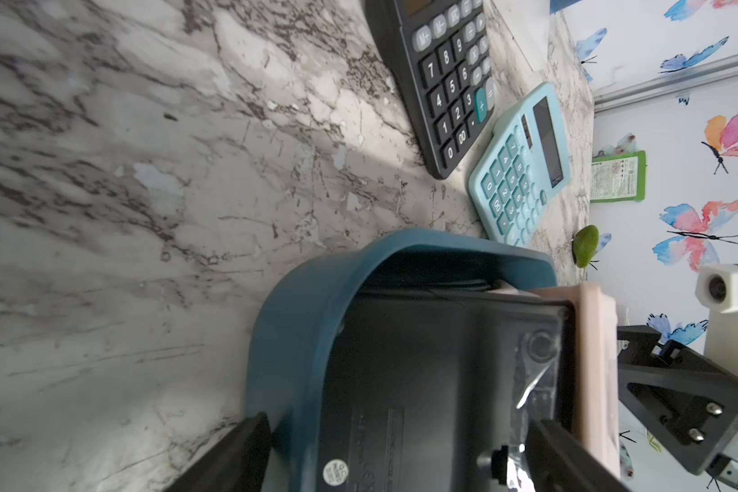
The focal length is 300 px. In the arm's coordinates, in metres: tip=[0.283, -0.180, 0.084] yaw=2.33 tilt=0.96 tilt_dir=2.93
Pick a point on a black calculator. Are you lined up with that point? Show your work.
Black calculator: pixel (427, 22)
Spot straight below the gripper: (351, 412)
Error right in the picture ≈ 0.072 m
Error up in the picture ≈ 0.184 m
Picture right, in the arm's axes = (cos(yaw), sin(yaw)) = (cos(2.33), sin(2.33)) = (-0.688, 0.725)
Picture up, in the arm's axes = (-sin(yaw), cos(yaw)) = (-0.725, -0.688)
Move = error right * picture right + error up * picture up = 0.072 * (-0.688, 0.725) + 0.184 * (-0.725, -0.688) = (-0.183, -0.074) m
New position = tip + move = (0.283, -0.180) + (-0.183, -0.074) = (0.100, -0.254) m
Distance to move = sqrt((-0.183)^2 + (-0.074)^2) = 0.197 m
Lined up (within 0.02 m)? 0.197 >= 0.02, so no
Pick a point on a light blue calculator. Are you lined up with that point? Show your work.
Light blue calculator: pixel (520, 174)
Spot straight below the gripper: (351, 412)
Error right in the picture ≈ 0.226 m
Error up in the picture ≈ 0.133 m
Picture right, in the arm's axes = (cos(yaw), sin(yaw)) = (cos(2.33), sin(2.33)) = (-0.688, 0.725)
Picture up, in the arm's axes = (-sin(yaw), cos(yaw)) = (-0.725, -0.688)
Move = error right * picture right + error up * picture up = 0.226 * (-0.688, 0.725) + 0.133 * (-0.725, -0.688) = (-0.252, 0.072) m
New position = tip + move = (0.283, -0.180) + (-0.252, 0.072) = (0.031, -0.108) m
Distance to move = sqrt((-0.252)^2 + 0.072^2) = 0.262 m
Lined up (within 0.02 m)? 0.262 >= 0.02, so no
